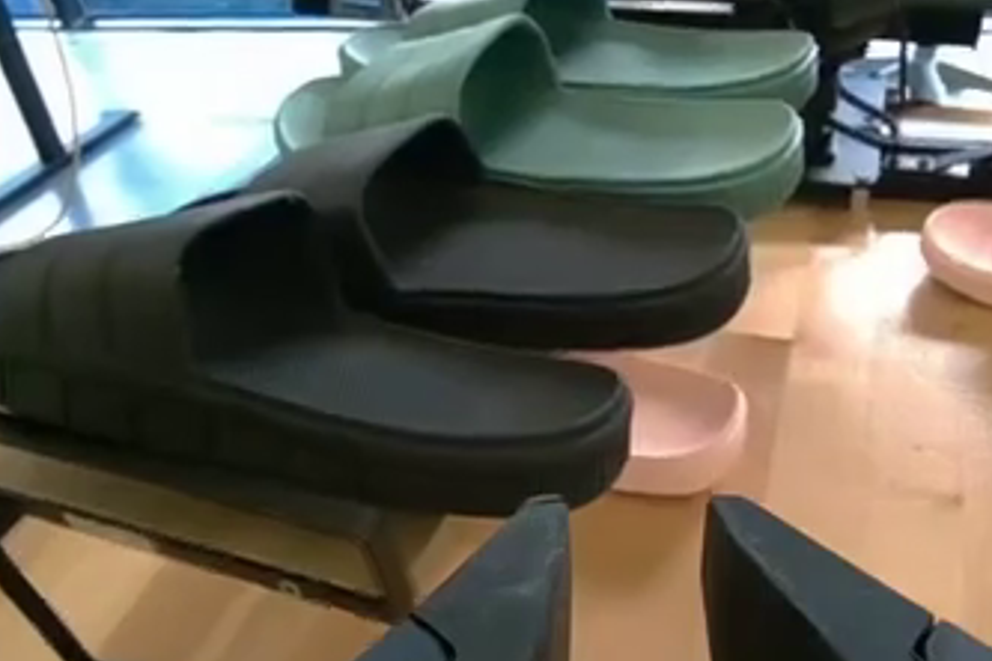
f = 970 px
fingertip approach distance the green slide @ (564, 138): 14.2 in
the askew black slide @ (159, 331) lateral displacement from the gripper axis: 4.5 in left
Vertical end effector aim correction toward the green slide @ (564, 138) (wrist cam): up
tool tip to the askew black slide @ (159, 331) along axis: 6.4 in
